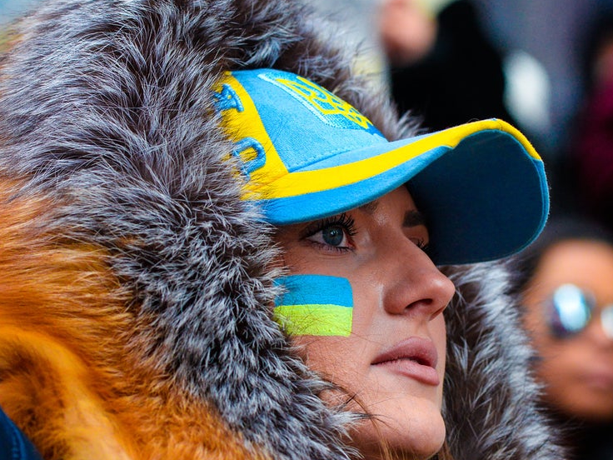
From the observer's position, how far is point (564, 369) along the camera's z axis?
2.77 meters

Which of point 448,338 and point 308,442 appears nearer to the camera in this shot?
point 308,442

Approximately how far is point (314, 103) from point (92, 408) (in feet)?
1.88

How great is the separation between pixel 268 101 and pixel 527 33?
11.8 ft

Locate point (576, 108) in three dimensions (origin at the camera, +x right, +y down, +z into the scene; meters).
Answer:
(1.19, -0.53, 4.65)

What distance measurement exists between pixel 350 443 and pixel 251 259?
264 mm

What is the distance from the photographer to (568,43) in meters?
4.90

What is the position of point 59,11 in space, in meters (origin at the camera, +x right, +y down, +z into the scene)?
(-0.34, -0.30, 1.47)

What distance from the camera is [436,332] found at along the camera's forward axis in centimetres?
149

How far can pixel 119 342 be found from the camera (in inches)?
46.9

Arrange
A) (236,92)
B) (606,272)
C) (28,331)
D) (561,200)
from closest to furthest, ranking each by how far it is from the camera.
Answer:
(28,331), (236,92), (606,272), (561,200)

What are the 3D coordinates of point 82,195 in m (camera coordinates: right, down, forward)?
(-0.27, -0.04, 1.25)

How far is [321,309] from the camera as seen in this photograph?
1340 mm

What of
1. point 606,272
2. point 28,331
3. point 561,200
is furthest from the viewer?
point 561,200

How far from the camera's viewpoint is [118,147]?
130 centimetres

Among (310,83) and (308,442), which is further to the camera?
(310,83)

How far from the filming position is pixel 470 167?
4.98ft

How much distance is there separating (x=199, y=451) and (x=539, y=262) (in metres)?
1.90

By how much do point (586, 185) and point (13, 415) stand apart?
2461 mm

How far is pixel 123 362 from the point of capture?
1.18 meters

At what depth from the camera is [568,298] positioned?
281 centimetres

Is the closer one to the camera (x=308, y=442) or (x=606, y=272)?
(x=308, y=442)

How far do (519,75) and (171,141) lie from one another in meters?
2.62
